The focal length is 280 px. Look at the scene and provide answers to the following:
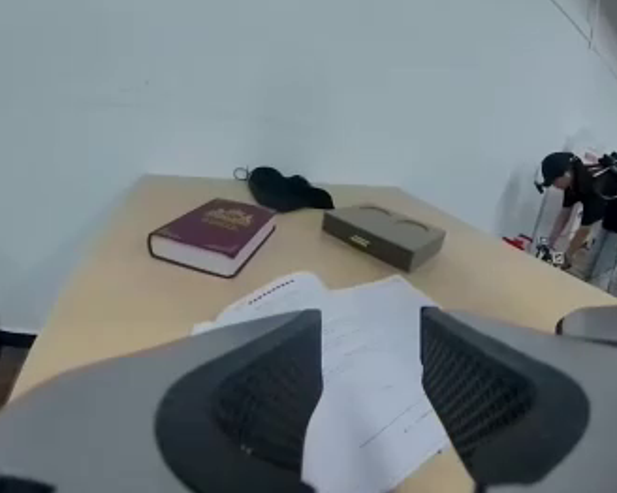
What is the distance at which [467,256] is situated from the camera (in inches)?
24.66

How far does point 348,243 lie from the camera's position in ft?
2.04

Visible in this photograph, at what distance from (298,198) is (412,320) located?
1.761 feet

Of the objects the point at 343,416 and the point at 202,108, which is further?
the point at 202,108

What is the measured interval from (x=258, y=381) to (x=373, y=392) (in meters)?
0.23

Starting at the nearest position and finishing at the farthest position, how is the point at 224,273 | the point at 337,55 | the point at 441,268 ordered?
the point at 224,273
the point at 441,268
the point at 337,55

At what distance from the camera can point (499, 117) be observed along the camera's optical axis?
1.26 m

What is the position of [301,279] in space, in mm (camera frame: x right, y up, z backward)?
(-9, -44, -388)

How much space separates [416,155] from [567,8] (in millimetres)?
1861

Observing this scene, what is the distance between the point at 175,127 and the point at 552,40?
2295 millimetres

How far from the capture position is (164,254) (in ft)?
1.54

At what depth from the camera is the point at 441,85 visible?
1046 millimetres

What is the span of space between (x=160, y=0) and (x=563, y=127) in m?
2.64

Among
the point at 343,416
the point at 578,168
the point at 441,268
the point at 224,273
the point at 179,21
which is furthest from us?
the point at 578,168

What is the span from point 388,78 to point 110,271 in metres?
1.08

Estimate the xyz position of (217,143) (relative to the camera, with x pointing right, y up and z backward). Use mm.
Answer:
(-312, 326, -900)

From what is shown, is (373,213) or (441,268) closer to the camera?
(441,268)

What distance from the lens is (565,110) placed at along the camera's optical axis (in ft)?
4.81

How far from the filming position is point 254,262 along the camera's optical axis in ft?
1.69

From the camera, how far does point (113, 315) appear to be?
34.6 cm

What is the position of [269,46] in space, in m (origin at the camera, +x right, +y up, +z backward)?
(-0.152, 0.639, -0.785)

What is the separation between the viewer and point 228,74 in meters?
0.80

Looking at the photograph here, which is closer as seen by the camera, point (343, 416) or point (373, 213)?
point (343, 416)
